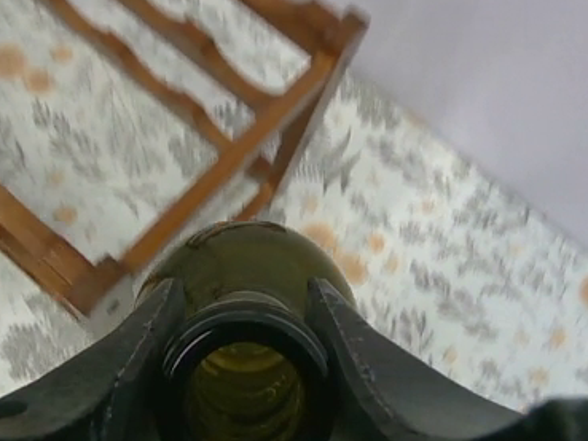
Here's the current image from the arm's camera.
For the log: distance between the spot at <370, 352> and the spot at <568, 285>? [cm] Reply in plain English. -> As the crow flies, the spot at <370, 352> to the spot at <568, 285> is 60.9 cm.
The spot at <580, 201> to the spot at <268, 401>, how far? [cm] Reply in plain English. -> The real-world distance between the spot at <580, 201> and the spot at <268, 401> is approximately 56.8 cm.
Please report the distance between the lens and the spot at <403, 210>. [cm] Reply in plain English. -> In camera coordinates, the spot at <403, 210> has a depth of 63.8 cm.
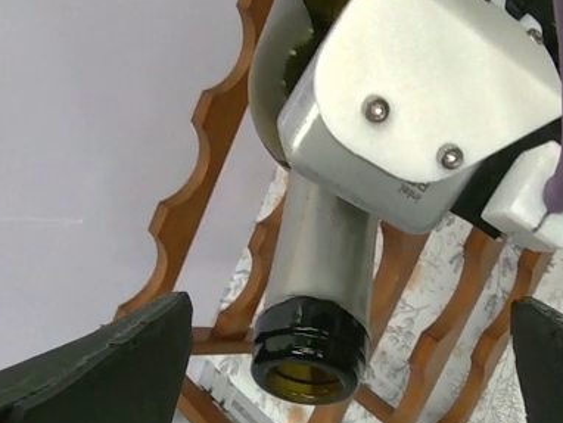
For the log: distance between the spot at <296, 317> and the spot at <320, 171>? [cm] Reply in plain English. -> As the crow flies, the spot at <296, 317> to the spot at <320, 171> is 3.5 cm.
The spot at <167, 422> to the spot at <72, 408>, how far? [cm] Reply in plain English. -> The real-world distance between the spot at <167, 422> and the spot at <72, 408> is approximately 4.7 cm.
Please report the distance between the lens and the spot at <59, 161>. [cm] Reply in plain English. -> In camera coordinates, the spot at <59, 161> has a depth of 58.3 cm.
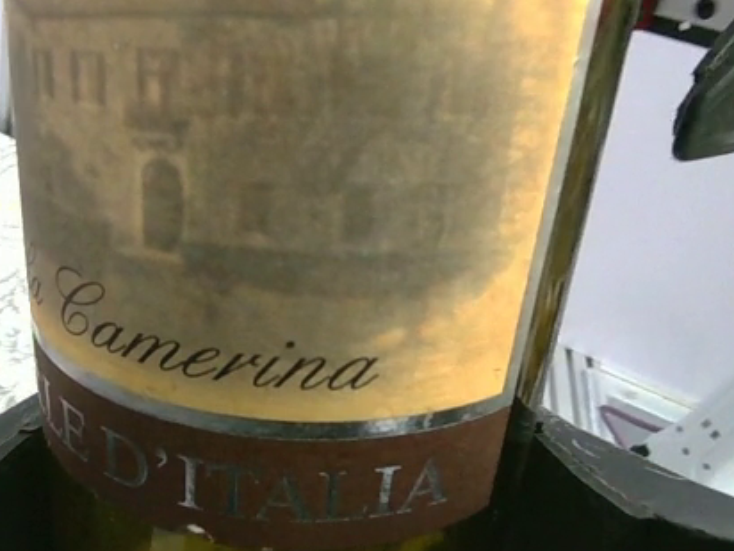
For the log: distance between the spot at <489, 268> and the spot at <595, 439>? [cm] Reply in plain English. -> As the crow flies, the spot at <489, 268> to the spot at <595, 439> is 5.1 cm.
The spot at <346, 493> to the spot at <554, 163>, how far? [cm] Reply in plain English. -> The real-world distance between the spot at <346, 493> and the spot at <554, 163> is approximately 3.9 cm.
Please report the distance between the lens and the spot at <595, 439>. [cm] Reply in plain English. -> In camera coordinates, the spot at <595, 439> has a depth of 10.8 cm.
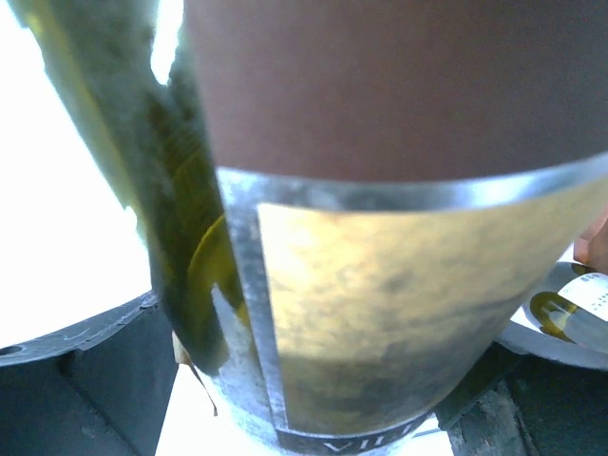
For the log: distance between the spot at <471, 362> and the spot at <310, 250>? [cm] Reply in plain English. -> As the crow flies, the spot at <471, 362> to the spot at <310, 250> is 5.6 cm.
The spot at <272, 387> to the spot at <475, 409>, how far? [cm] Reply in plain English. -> The real-world distance between the spot at <272, 387> and the spot at <475, 409> is approximately 5.2 cm.
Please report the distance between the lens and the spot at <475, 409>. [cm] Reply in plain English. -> In camera coordinates, the spot at <475, 409> has a depth of 9.3 cm.
